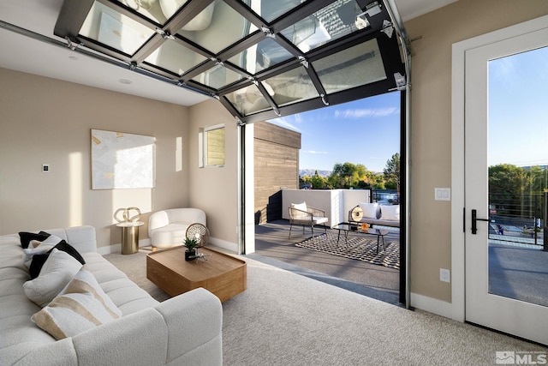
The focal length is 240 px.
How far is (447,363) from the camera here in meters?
1.65

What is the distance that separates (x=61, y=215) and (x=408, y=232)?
4.80 meters

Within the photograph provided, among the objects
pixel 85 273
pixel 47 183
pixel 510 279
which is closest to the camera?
pixel 85 273

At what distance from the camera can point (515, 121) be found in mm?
1966

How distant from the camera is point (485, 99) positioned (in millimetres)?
2043

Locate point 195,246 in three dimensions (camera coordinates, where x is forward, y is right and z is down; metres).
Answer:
(2.74, -0.91, 0.73)

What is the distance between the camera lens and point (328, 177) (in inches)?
370

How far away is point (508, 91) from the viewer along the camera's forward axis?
1.98 meters

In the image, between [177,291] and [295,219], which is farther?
[295,219]

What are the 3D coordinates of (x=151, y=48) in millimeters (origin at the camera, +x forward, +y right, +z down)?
(2502, -1299, -1421)

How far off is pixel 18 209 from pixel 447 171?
5360mm

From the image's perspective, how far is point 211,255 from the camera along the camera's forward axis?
2893 mm

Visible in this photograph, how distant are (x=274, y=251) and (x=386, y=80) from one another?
3148 mm

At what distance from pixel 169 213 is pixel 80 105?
225cm

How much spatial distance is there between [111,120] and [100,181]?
1074mm

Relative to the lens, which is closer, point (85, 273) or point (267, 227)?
point (85, 273)

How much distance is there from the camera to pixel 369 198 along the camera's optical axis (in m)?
6.75

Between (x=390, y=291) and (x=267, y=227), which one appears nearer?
(x=390, y=291)

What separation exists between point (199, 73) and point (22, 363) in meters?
3.02

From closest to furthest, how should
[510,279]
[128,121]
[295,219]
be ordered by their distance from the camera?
[510,279]
[128,121]
[295,219]

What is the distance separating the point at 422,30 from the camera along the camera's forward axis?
2.31 meters

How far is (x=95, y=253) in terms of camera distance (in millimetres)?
2715

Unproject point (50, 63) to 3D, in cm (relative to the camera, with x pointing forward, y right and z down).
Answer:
(317, -298, -159)
